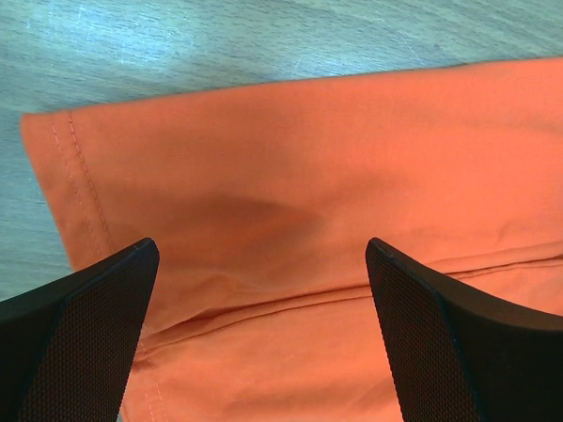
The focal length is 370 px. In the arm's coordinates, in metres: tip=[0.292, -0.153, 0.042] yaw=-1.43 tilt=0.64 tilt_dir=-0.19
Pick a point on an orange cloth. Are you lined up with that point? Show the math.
Orange cloth: at (260, 187)
Where the gripper would land if lowered straight down: (248, 226)
Error right in the picture ≈ 0.007 m
Error up in the picture ≈ 0.018 m
Picture right, in the arm's axes = (cos(yaw), sin(yaw)) = (cos(-1.43), sin(-1.43)) = (0.140, -0.990)
Picture up, in the arm's axes = (-sin(yaw), cos(yaw)) = (0.990, 0.140)
Move = error right × picture right + error up × picture up = 0.007 × (0.140, -0.990) + 0.018 × (0.990, 0.140) = (0.019, -0.004) m
Goal = tip + move = (0.292, -0.153) + (0.019, -0.004) = (0.311, -0.157) m
Distance to move = √(0.019² + (-0.004)²) = 0.019 m
Lined up (within 0.02 m)? 0.019 < 0.02, so yes
